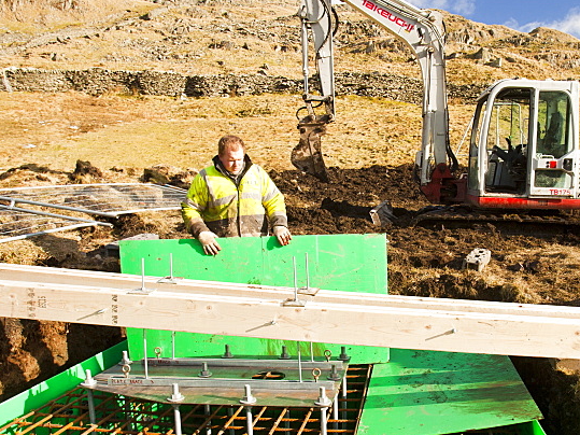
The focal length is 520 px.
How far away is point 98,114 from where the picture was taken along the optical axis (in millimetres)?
23805

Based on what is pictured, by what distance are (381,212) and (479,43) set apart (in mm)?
43000

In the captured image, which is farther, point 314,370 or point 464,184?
point 464,184

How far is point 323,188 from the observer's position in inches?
527

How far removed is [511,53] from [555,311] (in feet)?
134

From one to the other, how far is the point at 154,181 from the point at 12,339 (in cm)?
784

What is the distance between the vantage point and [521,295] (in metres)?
5.85

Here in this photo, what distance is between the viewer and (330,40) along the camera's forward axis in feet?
34.1

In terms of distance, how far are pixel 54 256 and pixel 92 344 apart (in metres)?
2.18

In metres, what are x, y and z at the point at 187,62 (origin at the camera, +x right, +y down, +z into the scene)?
(-6.19, -9.77, 36.05)

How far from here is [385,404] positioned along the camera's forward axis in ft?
14.1

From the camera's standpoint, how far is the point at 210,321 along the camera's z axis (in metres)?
3.68

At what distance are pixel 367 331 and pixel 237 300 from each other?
3.04ft

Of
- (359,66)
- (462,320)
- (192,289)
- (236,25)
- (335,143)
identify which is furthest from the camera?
(236,25)

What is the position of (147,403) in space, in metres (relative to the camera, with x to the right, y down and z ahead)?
(-1.34, 1.81, 5.27)

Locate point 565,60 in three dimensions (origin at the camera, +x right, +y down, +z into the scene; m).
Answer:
(21.61, -12.40, 38.75)

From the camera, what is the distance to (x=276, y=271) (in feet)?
16.4

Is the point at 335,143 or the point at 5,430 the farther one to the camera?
the point at 335,143

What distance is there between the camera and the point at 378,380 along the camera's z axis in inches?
188

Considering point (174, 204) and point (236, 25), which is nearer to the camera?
point (174, 204)

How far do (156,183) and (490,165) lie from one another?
7905mm

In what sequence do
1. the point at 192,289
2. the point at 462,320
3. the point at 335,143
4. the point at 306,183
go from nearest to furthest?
the point at 462,320 → the point at 192,289 → the point at 306,183 → the point at 335,143

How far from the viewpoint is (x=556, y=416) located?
4.15 metres
